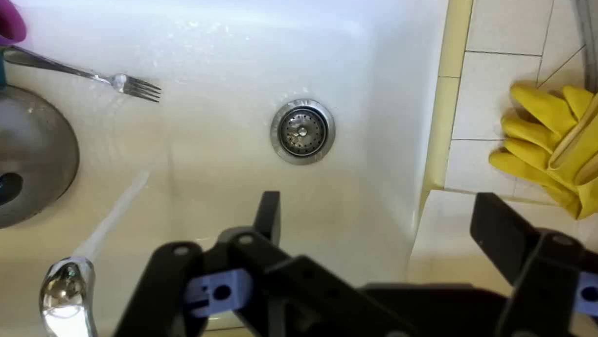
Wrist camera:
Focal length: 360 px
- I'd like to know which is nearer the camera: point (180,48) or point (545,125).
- point (545,125)
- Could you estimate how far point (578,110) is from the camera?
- 419mm
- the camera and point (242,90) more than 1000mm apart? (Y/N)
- N
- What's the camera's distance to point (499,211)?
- 135mm
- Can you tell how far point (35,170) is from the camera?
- 472mm
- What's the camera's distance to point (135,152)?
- 566mm
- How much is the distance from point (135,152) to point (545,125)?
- 573mm
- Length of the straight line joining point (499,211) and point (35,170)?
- 536mm
